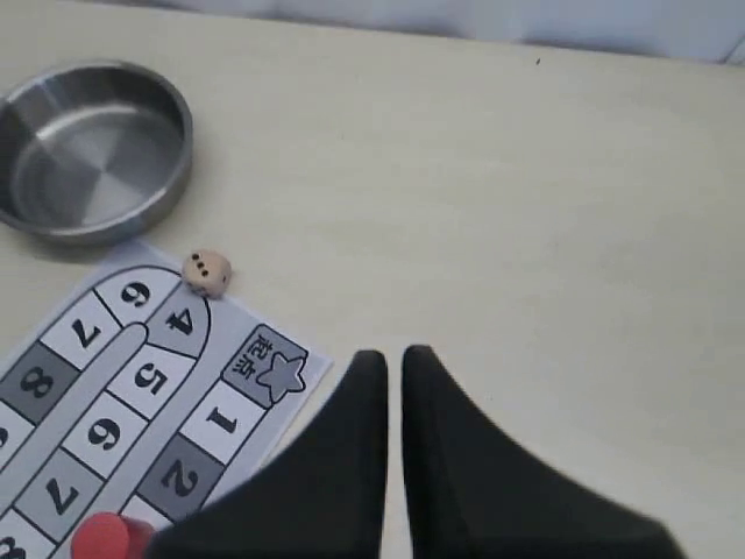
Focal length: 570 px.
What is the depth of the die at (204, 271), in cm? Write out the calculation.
Real span: about 3.8 cm
Opposite edges: (184, 261), (228, 283)
Span in pixels = sqrt((228 - 184)^2 + (283 - 261)^2) = 49 px
Distance = focal length * real span / span in pixels = 570 * 3.8 / 49 = 44.2 cm
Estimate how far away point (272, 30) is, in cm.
61.0
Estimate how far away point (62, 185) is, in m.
0.511
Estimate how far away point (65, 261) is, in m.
0.480
